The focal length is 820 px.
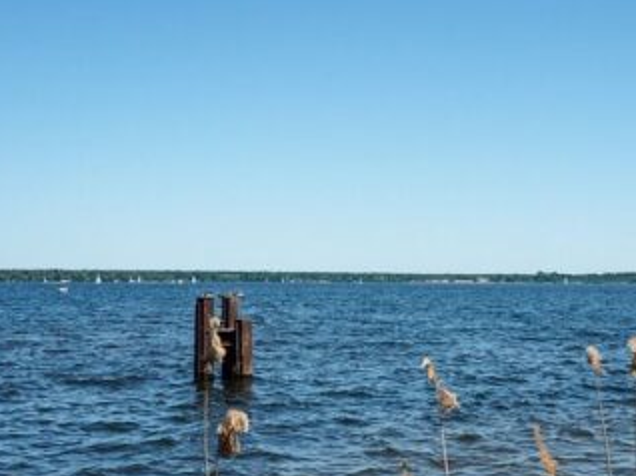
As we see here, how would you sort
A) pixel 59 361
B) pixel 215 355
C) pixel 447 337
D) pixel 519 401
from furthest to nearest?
pixel 447 337 → pixel 59 361 → pixel 519 401 → pixel 215 355

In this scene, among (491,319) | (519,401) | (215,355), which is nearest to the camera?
(215,355)

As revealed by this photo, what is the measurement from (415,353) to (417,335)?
37.6 feet

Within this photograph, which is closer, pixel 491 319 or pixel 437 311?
pixel 491 319

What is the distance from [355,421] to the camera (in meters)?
15.8

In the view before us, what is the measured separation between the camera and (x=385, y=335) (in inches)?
1730

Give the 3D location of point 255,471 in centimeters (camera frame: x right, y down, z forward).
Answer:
(-91, 339, 1166)

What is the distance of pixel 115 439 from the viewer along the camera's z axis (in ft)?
46.8

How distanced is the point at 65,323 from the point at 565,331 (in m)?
31.1

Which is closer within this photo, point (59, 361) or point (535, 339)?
point (59, 361)

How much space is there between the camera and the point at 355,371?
25211 millimetres

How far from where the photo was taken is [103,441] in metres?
14.1

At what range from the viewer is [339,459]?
12.3 meters

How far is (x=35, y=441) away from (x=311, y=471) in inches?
208

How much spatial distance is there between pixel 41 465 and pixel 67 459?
1.74ft

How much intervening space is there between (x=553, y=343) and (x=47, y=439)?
2793 cm

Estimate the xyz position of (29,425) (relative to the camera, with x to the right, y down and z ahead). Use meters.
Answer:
(-5.37, 3.54, 15.55)

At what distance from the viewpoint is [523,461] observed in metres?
11.7

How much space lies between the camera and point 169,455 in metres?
13.0

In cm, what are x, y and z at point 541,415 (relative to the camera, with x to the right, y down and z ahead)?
(455, 362, 1601)

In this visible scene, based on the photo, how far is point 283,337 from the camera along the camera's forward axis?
138 ft

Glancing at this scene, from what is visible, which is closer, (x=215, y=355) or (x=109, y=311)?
(x=215, y=355)

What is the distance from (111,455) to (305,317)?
52005 mm
